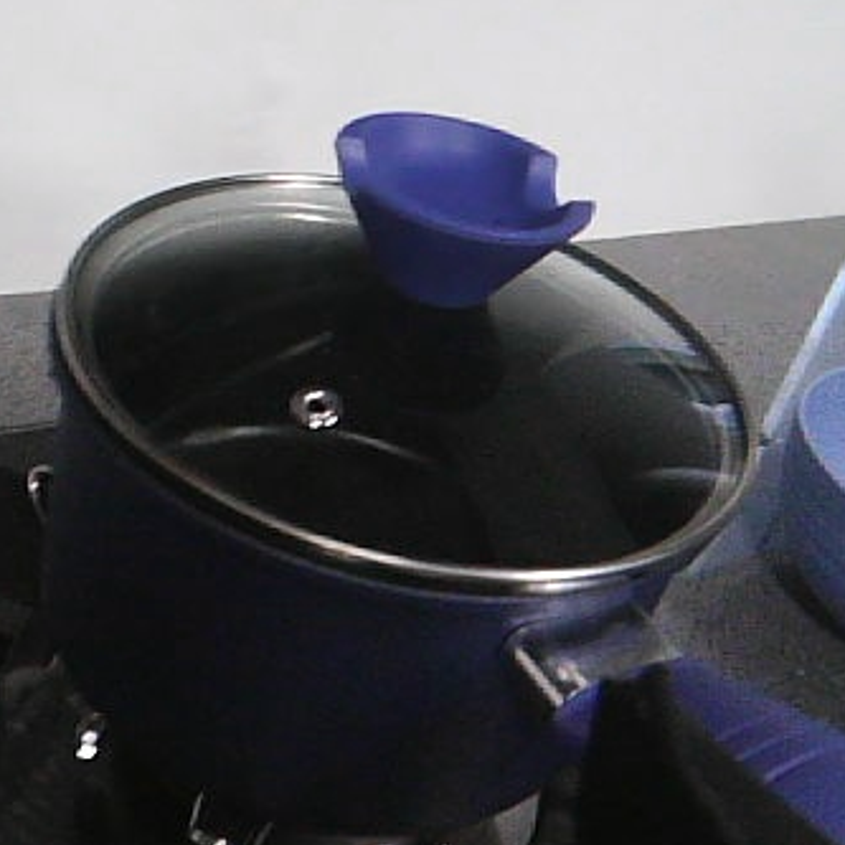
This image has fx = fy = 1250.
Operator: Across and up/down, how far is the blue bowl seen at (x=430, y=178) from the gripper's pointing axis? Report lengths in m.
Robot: Shift 0.024 m to the right and 0.020 m up.
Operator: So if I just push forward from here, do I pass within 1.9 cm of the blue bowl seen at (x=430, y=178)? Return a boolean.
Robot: false
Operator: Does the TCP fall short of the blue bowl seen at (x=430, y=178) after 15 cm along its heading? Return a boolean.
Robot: true
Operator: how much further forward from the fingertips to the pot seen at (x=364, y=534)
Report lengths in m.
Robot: Estimated 0.113 m.
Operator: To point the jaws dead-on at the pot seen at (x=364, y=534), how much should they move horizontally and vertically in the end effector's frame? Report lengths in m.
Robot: To center the pot seen at (x=364, y=534) on the tool axis, the gripper moves 0.007 m to the right and 0.033 m down.
